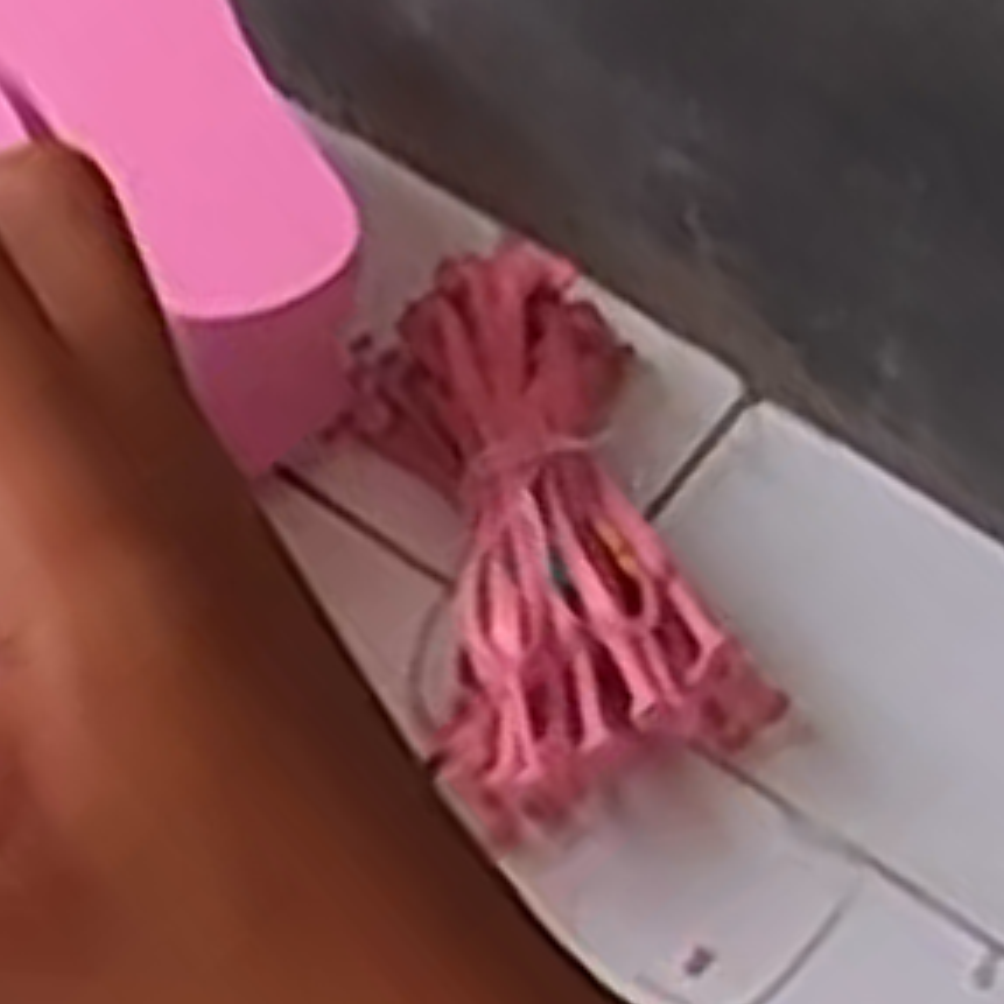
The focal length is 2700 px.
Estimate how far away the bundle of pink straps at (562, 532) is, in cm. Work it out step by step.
Opposite edges: (441, 264), (661, 756)
Actual size ≈ 18.7 cm
Size in the image = √((661 − 441)² + (756 − 264)²) = 539 px
Distance = focal length × actual size / size in the image = 2700 × 18.7 / 539 = 93.7 cm
